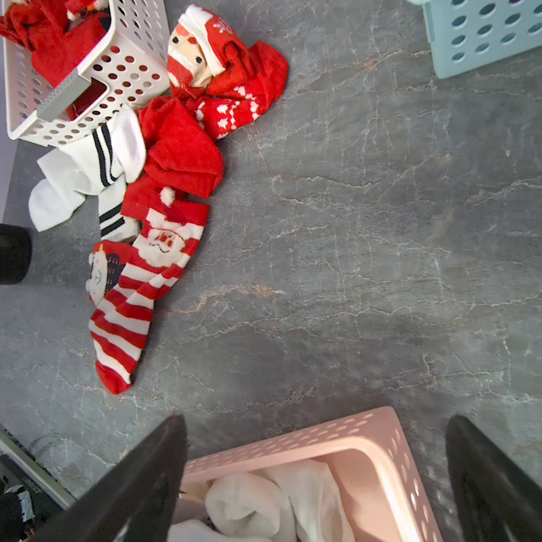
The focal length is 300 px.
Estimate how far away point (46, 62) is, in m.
0.36
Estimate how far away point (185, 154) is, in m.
0.31
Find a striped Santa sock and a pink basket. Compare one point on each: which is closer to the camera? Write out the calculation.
Striped Santa sock: at (173, 219), depth ≈ 32.6 cm
Pink basket: at (360, 443), depth ≈ 15.5 cm
Compare the depths: 15.5 < 32.6
Closer: pink basket
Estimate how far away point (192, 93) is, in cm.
30.5
